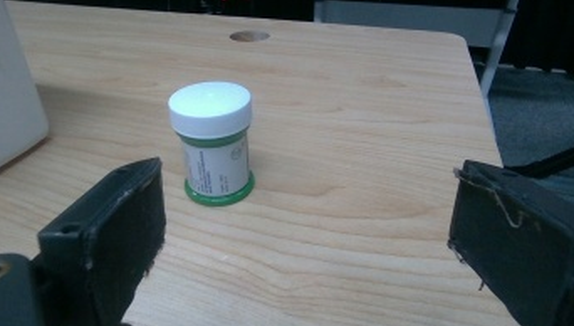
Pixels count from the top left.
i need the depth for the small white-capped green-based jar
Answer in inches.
6.8 inches
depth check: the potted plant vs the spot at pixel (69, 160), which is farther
I don't see the potted plant anywhere in the frame.
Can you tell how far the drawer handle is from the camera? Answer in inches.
This image doesn't seem to have a drawer handle in it.
